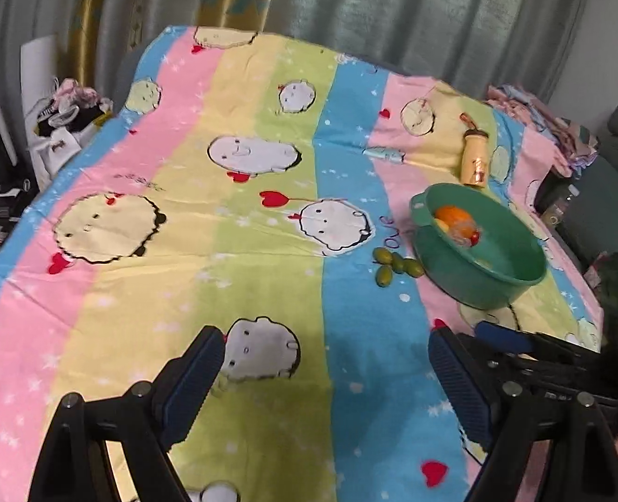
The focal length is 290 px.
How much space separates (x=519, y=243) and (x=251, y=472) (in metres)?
0.461

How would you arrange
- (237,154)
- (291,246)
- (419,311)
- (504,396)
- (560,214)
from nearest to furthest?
(504,396) → (419,311) → (291,246) → (237,154) → (560,214)

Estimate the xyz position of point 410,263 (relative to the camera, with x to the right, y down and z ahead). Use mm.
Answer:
(125, 16, 338)

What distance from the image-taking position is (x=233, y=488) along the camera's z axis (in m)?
0.140

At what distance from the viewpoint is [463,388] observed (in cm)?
7.4

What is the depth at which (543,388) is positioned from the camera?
0.099m

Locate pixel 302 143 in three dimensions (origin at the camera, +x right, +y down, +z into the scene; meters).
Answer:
(-0.016, -0.228, 0.574)

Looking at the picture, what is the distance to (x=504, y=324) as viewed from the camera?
11.82 inches

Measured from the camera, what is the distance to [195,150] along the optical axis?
1.465 feet

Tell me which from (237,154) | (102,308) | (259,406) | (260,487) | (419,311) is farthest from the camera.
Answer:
(237,154)

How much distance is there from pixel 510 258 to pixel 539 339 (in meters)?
0.246

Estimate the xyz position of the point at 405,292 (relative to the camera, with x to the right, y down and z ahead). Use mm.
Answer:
(111, 49, 315)

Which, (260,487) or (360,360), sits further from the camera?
(360,360)

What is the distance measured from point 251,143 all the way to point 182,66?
0.251 metres

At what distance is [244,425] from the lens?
17.9cm

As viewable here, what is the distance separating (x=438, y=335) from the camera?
0.101 metres

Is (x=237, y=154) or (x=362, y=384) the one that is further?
(x=237, y=154)

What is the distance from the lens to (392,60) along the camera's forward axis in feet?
2.853

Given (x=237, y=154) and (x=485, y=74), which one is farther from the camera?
(x=485, y=74)

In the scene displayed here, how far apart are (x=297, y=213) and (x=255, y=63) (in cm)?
37.4

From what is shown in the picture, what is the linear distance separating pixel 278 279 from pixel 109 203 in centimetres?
25.6

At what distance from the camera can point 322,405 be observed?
203 millimetres

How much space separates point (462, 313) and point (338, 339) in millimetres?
167
